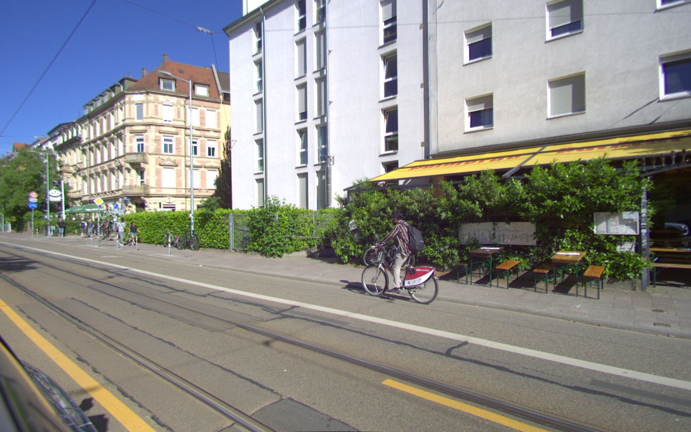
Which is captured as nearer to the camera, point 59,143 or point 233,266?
point 233,266

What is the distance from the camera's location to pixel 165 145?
149 ft

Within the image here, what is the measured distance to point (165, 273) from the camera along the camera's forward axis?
10138 millimetres

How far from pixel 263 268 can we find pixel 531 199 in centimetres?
794

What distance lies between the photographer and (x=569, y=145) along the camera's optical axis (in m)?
10.9

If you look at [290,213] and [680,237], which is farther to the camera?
[290,213]

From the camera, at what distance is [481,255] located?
920 cm

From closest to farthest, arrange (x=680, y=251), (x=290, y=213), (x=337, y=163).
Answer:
(x=680, y=251)
(x=290, y=213)
(x=337, y=163)

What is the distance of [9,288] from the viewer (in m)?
7.72

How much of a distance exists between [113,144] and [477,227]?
151 feet

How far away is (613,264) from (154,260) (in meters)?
14.7

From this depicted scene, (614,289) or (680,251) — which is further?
(680,251)

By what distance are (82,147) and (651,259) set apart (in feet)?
202

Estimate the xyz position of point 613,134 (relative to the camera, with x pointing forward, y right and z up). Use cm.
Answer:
(1158, 881, 253)

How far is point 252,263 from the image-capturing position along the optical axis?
505 inches

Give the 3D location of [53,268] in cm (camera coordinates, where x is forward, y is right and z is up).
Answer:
(1104, -880, -161)

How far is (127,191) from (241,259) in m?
31.8

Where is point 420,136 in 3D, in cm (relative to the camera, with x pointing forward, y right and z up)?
(1682, 377, 355)

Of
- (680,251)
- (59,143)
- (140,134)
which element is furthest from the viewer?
(59,143)

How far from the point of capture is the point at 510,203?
9057 mm

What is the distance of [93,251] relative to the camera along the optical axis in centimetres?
1833

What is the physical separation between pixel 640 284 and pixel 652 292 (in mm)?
476

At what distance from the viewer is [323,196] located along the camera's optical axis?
21.1 m
